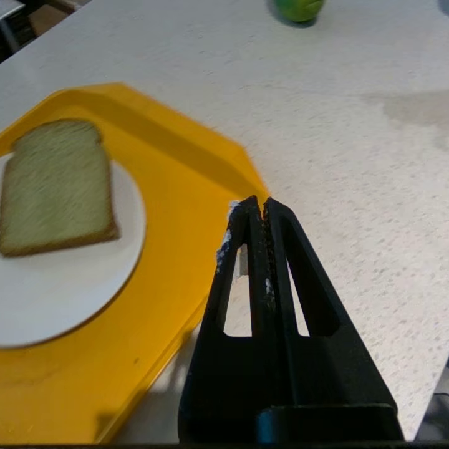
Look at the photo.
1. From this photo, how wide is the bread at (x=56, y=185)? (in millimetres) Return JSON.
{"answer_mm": 107}
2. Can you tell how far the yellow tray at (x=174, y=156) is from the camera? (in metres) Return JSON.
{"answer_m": 0.432}
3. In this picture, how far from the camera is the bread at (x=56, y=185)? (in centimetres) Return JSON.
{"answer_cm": 38.3}
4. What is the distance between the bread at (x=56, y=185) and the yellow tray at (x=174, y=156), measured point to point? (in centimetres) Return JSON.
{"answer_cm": 12.3}
